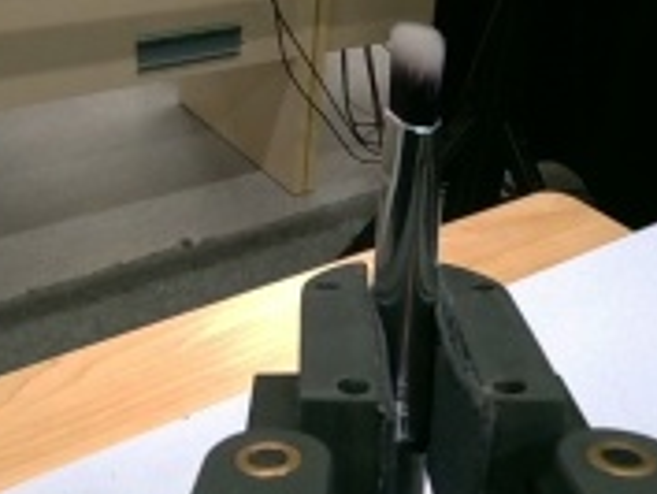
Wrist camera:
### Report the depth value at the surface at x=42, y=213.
Approximately 169.5 cm.

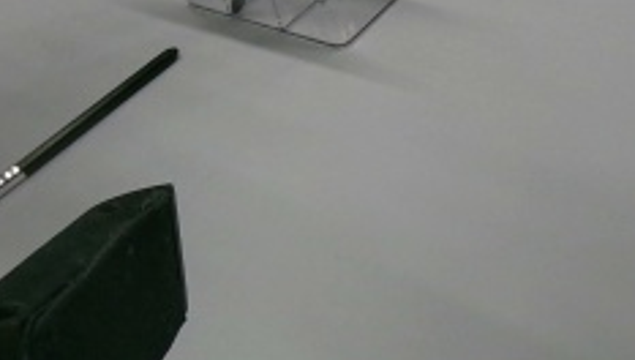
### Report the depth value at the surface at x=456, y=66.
Approximately 28.3 cm.

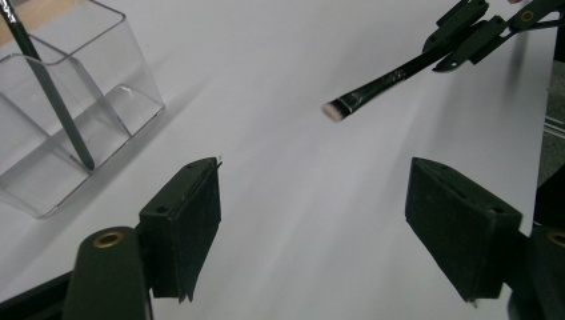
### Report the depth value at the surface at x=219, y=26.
Approximately 32.4 cm.

